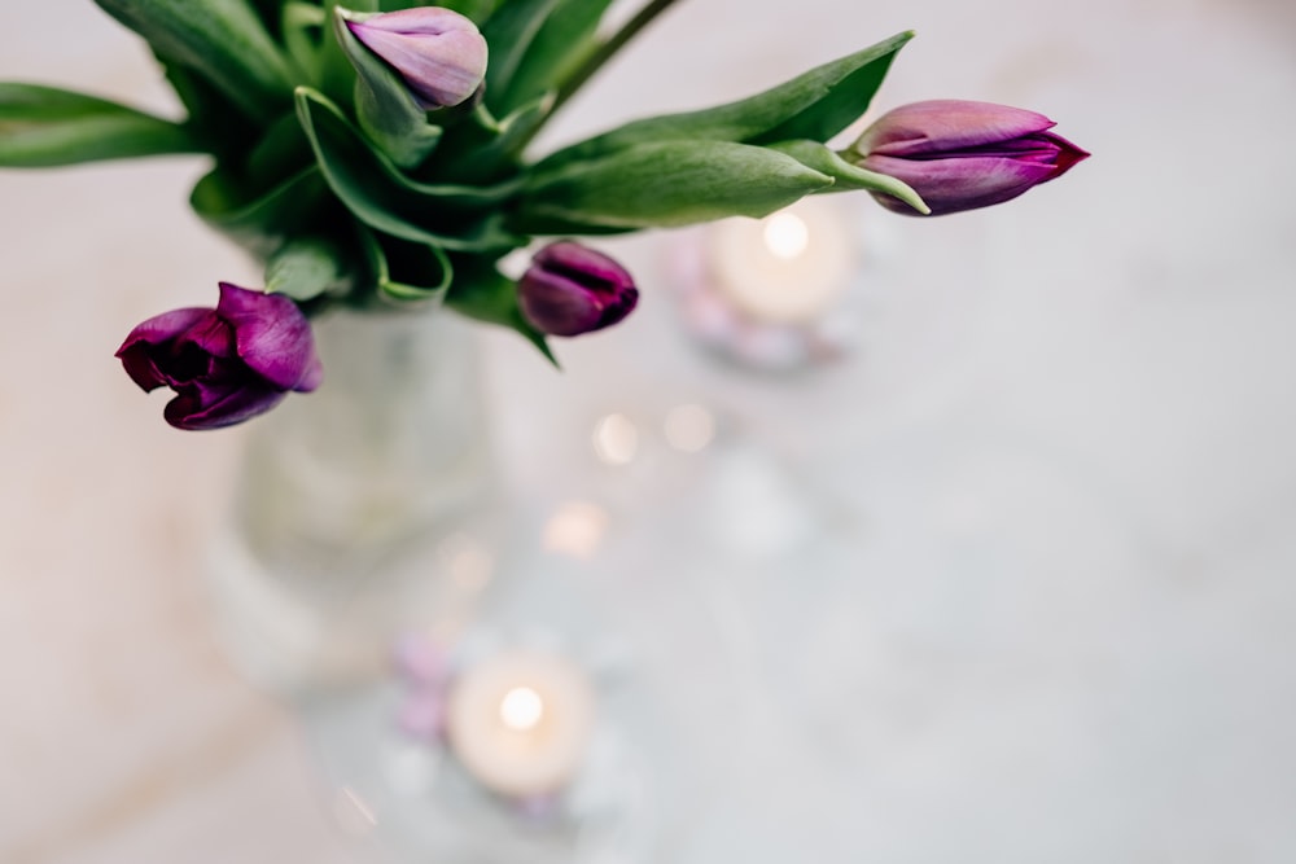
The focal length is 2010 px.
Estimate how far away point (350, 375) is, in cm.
52.7
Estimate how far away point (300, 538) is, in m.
0.634
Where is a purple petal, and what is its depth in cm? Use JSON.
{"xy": [946, 127], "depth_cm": 39.1}
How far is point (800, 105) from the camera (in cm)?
42.1
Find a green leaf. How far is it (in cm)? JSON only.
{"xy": [765, 110], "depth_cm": 42.7}
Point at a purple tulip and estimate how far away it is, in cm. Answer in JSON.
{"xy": [963, 154], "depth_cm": 39.0}
